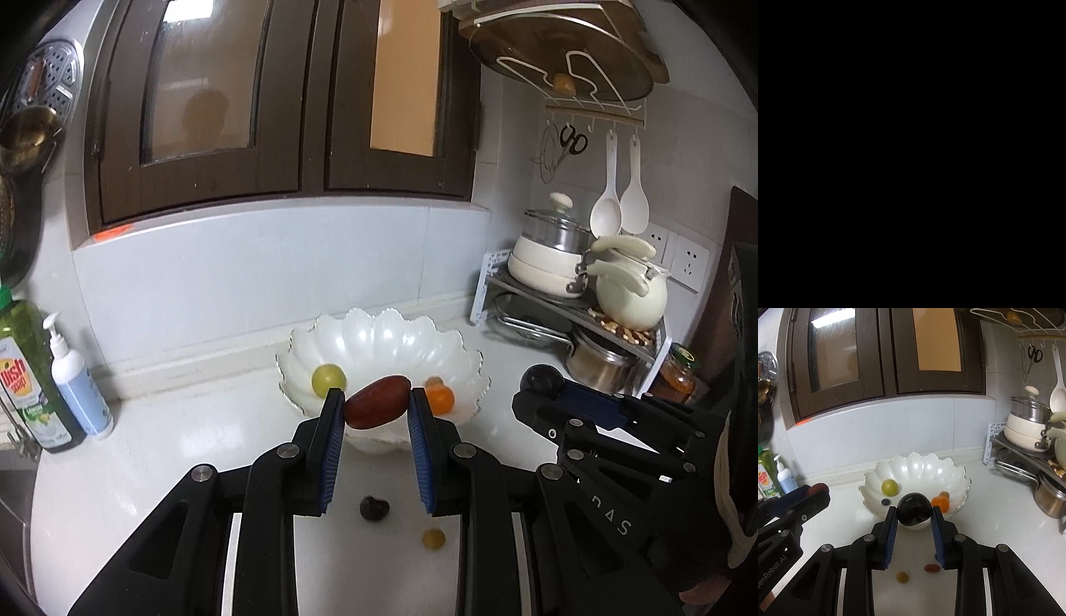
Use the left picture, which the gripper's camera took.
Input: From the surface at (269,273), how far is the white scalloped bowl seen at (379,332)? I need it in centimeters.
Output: 21
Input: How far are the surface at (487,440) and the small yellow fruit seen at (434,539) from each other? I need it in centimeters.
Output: 17
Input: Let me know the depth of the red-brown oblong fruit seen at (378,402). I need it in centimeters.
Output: 12
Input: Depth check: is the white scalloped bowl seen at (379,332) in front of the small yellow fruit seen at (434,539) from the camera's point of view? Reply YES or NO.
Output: NO.
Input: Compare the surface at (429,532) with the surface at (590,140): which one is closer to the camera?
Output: surface at (429,532)
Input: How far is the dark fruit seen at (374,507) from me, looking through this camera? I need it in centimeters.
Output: 24
